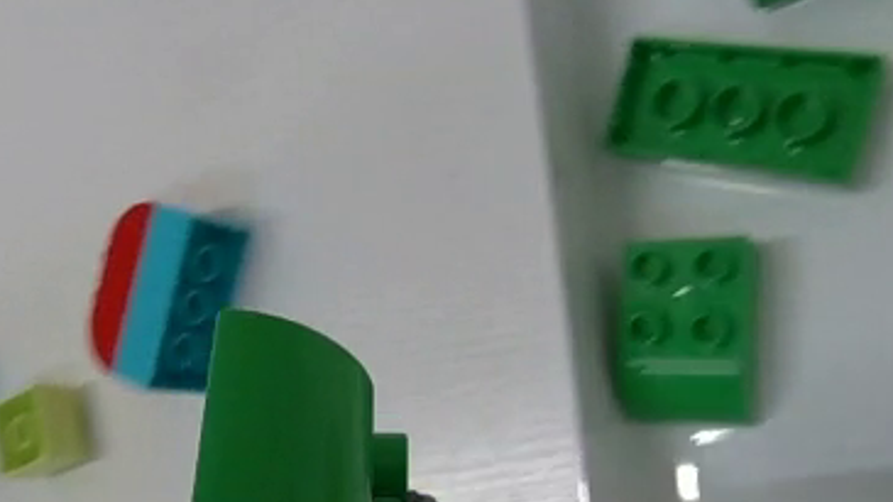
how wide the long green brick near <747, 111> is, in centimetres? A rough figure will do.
3 centimetres

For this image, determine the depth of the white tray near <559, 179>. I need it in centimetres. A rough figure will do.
25 centimetres

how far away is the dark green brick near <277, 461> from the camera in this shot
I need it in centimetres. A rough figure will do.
11 centimetres

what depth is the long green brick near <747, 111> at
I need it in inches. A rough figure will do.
10 inches

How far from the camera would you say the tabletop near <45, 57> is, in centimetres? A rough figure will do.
42 centimetres

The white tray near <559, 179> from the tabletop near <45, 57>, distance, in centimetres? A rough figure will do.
27 centimetres

